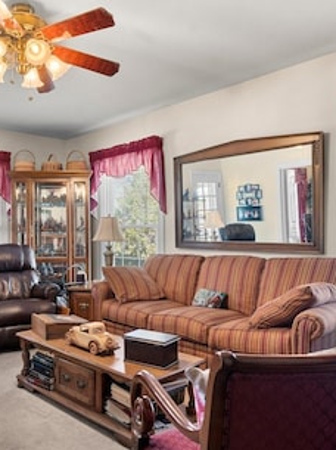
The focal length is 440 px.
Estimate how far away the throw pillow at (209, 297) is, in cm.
387.5
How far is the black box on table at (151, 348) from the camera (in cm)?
245.9
